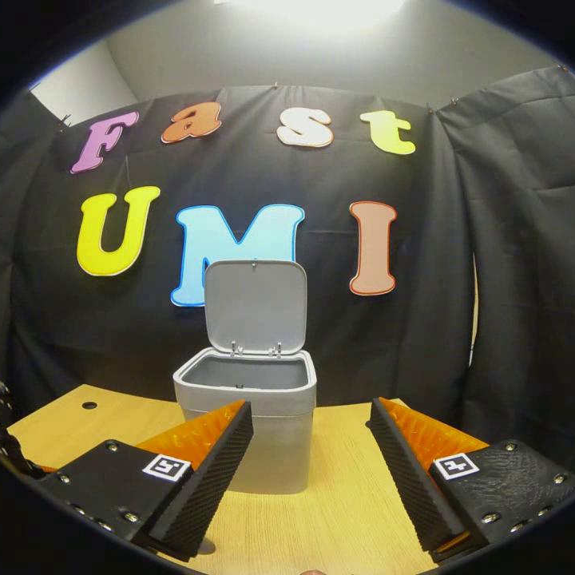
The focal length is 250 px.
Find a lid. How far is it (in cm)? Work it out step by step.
Location: (254, 288)
Opposite edges: (204, 307), (306, 307)
Size in pixels = 306 − 204 = 102 px
True size ≈ 19.4 cm
Distance = focal length × true size ÷ size in pixels = 250 × 19.4 ÷ 102 = 47.5 cm
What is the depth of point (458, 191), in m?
0.675
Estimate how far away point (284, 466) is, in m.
0.307
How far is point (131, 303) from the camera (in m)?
0.588
